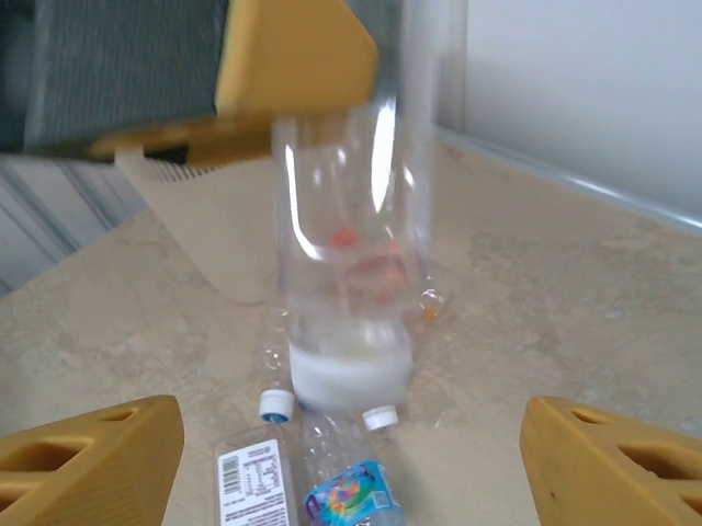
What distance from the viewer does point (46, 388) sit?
0.492 m

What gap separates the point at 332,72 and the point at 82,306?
606 millimetres

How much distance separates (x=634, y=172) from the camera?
0.598 meters

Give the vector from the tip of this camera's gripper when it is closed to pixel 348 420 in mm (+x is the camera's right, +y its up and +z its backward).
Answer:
(-1, -114, -304)

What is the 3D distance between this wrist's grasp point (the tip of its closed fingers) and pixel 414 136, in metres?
0.069

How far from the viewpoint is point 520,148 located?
719 millimetres

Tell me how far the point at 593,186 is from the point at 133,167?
552 millimetres

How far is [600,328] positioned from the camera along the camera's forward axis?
0.432 metres

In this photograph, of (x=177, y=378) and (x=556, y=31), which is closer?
(x=177, y=378)

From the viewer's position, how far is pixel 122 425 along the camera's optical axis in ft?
0.248

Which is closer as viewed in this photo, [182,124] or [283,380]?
[182,124]

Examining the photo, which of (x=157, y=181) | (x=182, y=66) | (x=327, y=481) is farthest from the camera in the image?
(x=157, y=181)

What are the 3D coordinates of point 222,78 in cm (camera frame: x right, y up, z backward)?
(-2.2, 3.2, -7.5)

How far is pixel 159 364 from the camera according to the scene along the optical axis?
0.488 meters

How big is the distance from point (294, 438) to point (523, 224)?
14.71 inches

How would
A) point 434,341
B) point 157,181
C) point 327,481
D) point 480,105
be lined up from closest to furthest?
point 327,481 → point 157,181 → point 434,341 → point 480,105

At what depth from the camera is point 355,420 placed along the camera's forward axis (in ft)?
1.290

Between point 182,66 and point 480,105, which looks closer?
point 182,66

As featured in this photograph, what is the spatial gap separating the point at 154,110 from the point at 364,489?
1.023 feet

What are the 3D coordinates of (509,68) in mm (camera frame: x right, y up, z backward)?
(243, 290, -648)

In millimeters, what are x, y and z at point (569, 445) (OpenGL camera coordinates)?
(38, -32, -74)

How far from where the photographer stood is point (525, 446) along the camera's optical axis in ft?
0.303

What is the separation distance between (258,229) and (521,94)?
47.5 centimetres

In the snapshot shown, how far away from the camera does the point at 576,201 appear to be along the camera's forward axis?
55.6 cm

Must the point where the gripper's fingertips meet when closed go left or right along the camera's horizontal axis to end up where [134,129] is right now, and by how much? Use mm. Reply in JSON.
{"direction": "left", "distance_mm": 39}

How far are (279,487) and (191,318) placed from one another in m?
0.256

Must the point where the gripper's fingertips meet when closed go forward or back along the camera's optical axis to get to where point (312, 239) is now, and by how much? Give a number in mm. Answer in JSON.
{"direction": "forward", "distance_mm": 25}
